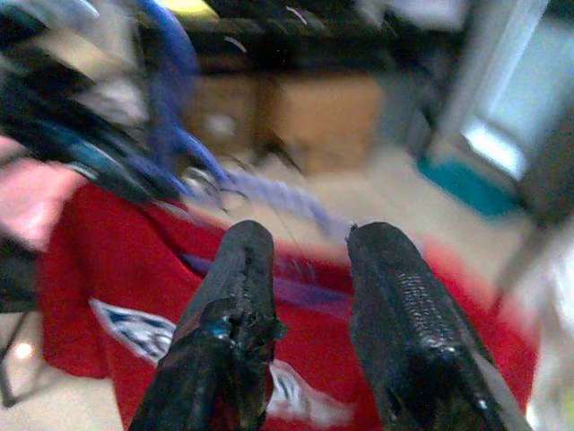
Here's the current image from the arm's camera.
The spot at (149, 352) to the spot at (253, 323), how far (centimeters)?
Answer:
Around 32.5 cm.
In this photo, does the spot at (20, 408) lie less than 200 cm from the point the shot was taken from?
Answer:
Yes
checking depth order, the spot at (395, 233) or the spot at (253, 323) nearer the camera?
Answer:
It looks like the spot at (253, 323) is nearer.
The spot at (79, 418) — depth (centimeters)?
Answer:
It's roughly 85.6 cm from the lens.
